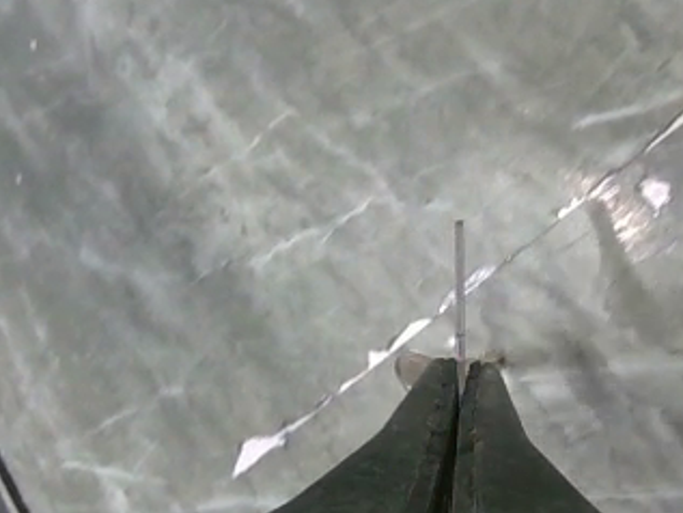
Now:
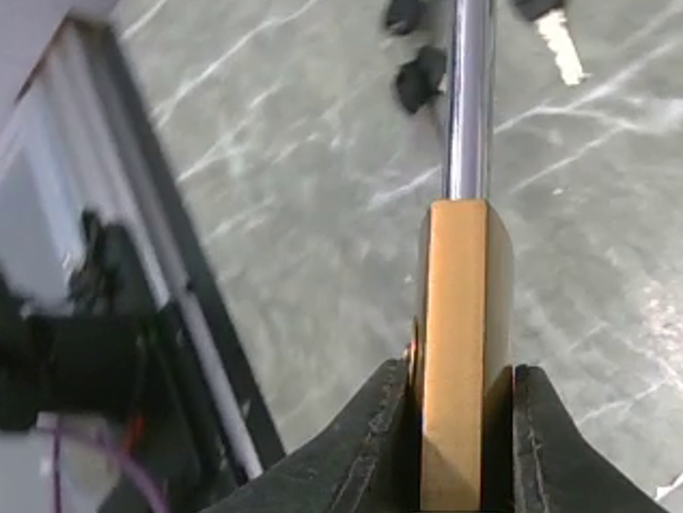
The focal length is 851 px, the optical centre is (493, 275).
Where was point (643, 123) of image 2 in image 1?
out of view
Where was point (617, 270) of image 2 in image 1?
[303, 24]
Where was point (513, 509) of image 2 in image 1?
on the gripper
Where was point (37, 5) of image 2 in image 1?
out of view
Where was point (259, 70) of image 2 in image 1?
out of view
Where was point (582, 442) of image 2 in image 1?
on the gripper
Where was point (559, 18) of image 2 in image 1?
out of view
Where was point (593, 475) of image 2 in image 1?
on the gripper
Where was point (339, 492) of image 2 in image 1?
on the gripper
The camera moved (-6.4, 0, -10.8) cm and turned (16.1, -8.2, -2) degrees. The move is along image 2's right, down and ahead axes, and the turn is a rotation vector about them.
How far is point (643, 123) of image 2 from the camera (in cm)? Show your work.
Match in image 1: out of view, so can't triangulate
Estimated depth ~ 33.7 cm
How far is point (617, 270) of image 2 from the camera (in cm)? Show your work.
Match in image 1: (303, 24)
Lens distortion: small
Without the rotation = (303, 24) rotated by (-16.1, 8.2, 2) degrees = (438, 269)
Shift in x = 438 - 617 = -179 px
Pixels from centre = 438 - 493 = -55 px
Depth = (focal length * move right - pixels from centre * move ahead) / shift = (851 * (-6.4) - (-55) * (-10.8)) / (-179) = (-5446.4 - 594) / (-179) = -6040.4 / (-179) = 33.7 cm
